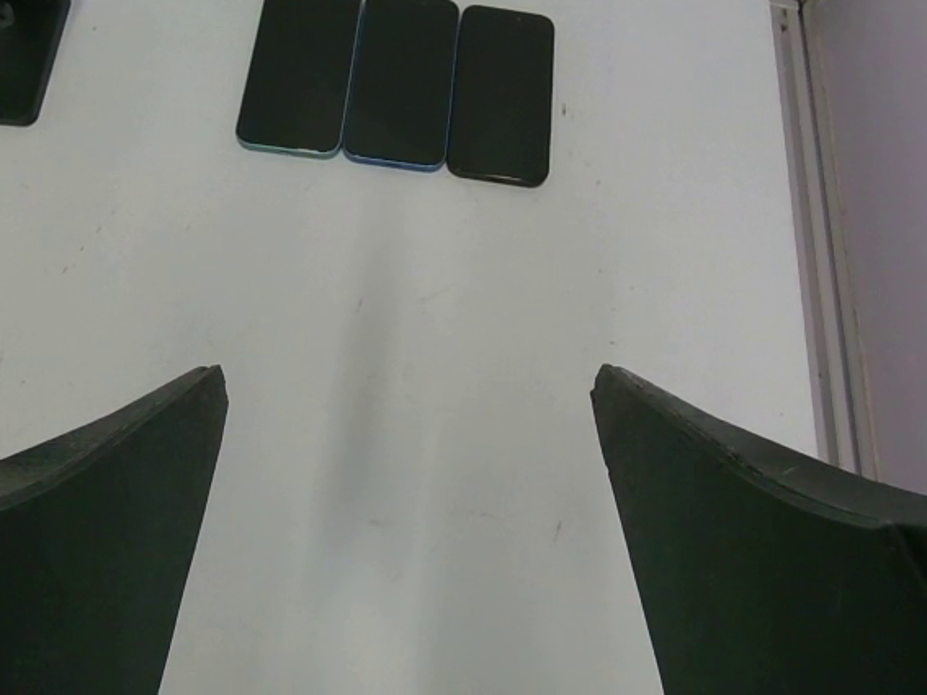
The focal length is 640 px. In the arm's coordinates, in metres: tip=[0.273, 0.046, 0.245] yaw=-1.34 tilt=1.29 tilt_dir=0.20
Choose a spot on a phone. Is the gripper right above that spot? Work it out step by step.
Phone: pixel (298, 80)
Where the gripper would land: (375, 497)
Offset right in the picture ≈ -0.058 m
Offset up in the picture ≈ 0.272 m
Picture right, in the arm's axes = (cos(yaw), sin(yaw)) = (cos(-1.34), sin(-1.34)) = (0.229, -0.973)
Picture up, in the arm's axes = (-sin(yaw), cos(yaw)) = (0.973, 0.229)
Move = offset right × picture right + offset up × picture up = -0.058 × (0.229, -0.973) + 0.272 × (0.973, 0.229) = (0.251, 0.119) m
Goal = tip + move = (0.273, 0.046) + (0.251, 0.119) = (0.524, 0.165) m
Distance to move = √(0.251² + 0.119²) = 0.278 m
Lined up (within 0.02 m)? 0.278 ≥ 0.02, so no
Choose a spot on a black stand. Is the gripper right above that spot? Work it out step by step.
Black stand: pixel (4, 12)
Where the gripper would land: (375, 497)
Offset right in the picture ≈ -0.226 m
Offset up in the picture ≈ 0.264 m
Picture right, in the arm's axes = (cos(yaw), sin(yaw)) = (cos(-1.34), sin(-1.34)) = (0.229, -0.973)
Picture up, in the arm's axes = (-sin(yaw), cos(yaw)) = (0.973, 0.229)
Move = offset right × picture right + offset up × picture up = -0.226 × (0.229, -0.973) + 0.264 × (0.973, 0.229) = (0.205, 0.280) m
Goal = tip + move = (0.273, 0.046) + (0.205, 0.280) = (0.478, 0.326) m
Distance to move = √(0.205² + 0.280²) = 0.347 m
Lined up (within 0.02 m)? 0.347 ≥ 0.02, so no
